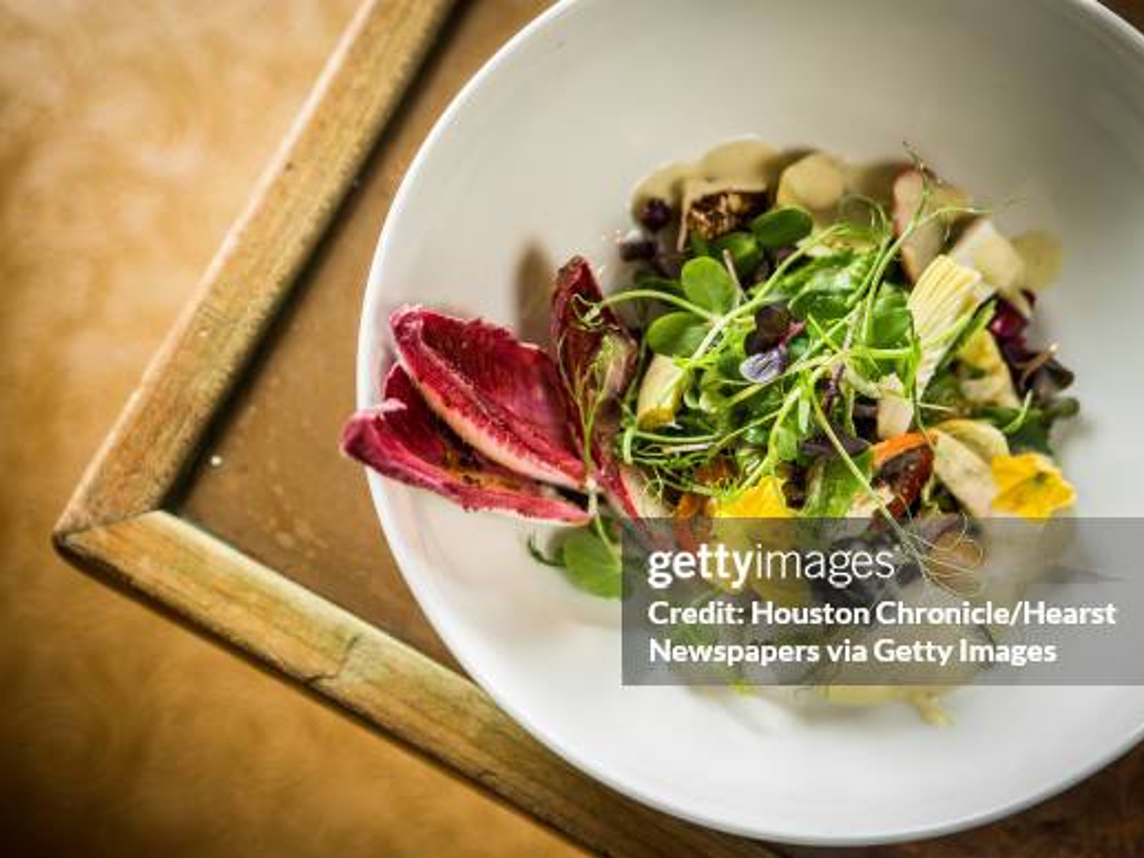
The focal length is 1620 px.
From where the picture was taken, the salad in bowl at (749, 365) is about 50cm away.
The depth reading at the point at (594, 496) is 51cm.
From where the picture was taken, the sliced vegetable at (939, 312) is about 51cm away.
